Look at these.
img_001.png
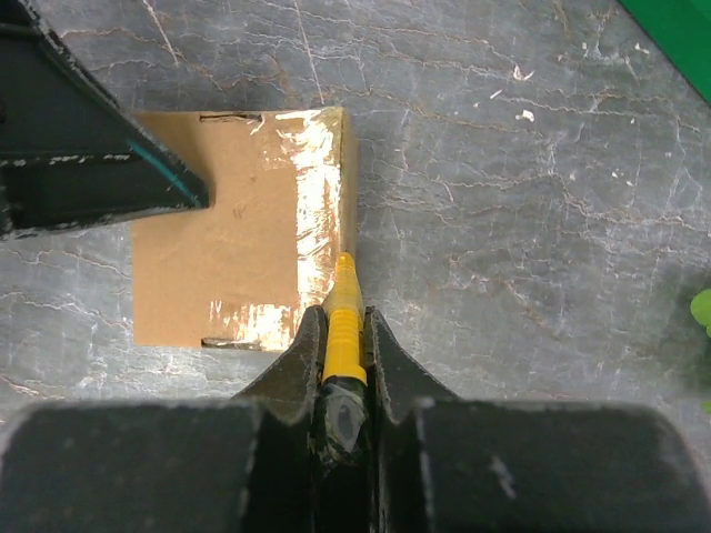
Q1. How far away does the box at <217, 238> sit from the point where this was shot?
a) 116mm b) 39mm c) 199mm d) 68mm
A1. c

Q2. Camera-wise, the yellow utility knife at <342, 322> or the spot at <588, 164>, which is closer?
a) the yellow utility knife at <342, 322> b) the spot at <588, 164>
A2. a

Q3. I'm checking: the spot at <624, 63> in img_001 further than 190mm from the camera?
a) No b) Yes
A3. b

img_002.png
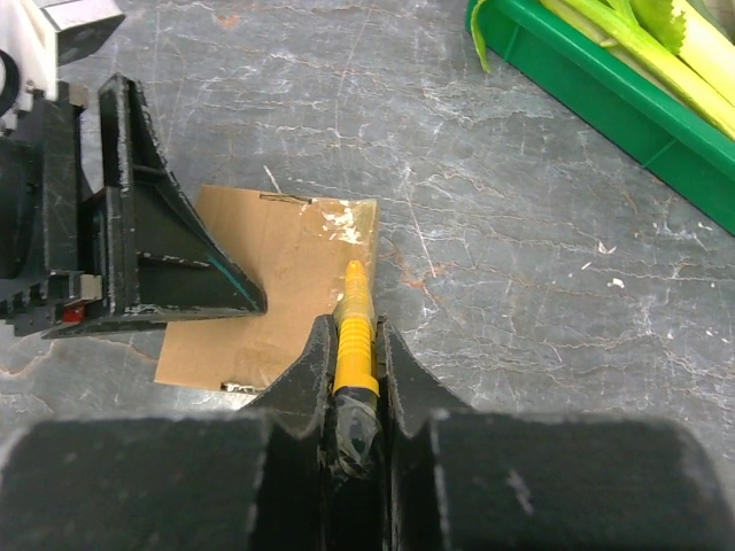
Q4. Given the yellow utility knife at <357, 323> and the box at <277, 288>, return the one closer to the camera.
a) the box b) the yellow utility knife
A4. b

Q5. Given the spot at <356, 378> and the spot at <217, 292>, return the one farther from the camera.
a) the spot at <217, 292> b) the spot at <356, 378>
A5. a

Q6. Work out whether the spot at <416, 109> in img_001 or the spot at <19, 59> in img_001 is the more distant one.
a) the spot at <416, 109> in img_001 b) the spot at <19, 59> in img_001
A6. a

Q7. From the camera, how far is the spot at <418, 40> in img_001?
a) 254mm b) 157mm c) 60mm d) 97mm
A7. a

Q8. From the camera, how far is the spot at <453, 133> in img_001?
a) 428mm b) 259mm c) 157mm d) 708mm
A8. b

